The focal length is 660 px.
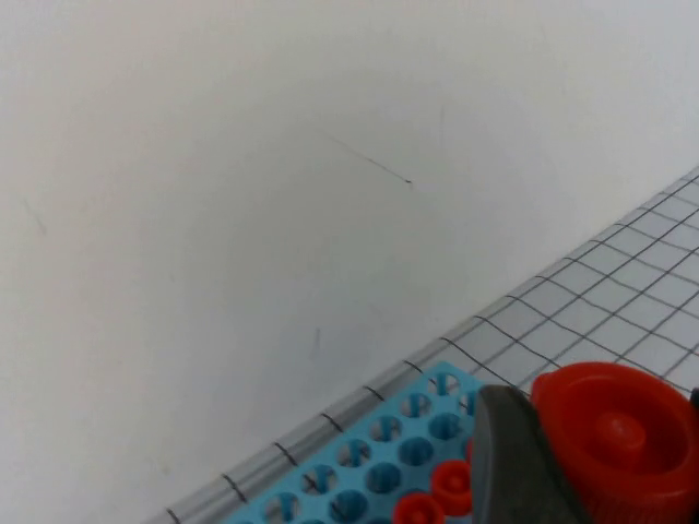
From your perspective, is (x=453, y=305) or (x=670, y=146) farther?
(x=670, y=146)

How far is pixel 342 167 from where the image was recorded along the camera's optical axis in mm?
485

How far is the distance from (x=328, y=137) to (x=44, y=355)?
23.4 centimetres

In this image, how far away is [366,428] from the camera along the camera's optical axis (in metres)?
0.54

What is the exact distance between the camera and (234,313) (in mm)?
488

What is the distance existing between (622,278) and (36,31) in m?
0.61

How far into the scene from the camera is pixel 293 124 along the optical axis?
445 mm

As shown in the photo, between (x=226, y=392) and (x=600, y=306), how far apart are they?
15.79 inches

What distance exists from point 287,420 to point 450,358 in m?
0.18

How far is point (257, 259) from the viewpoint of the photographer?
1.565ft

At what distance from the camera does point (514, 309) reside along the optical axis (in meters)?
0.70

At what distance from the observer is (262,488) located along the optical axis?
55.2 centimetres

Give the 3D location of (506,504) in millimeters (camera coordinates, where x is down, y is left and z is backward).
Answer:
(27, -17, -76)

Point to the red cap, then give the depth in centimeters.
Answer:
[617, 437], 10.6 centimeters

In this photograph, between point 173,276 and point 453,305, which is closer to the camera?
point 173,276

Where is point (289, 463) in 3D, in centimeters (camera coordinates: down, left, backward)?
(16.6, 5.3, -57.0)

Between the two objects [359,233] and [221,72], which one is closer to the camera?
[221,72]

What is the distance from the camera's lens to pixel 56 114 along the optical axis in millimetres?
357
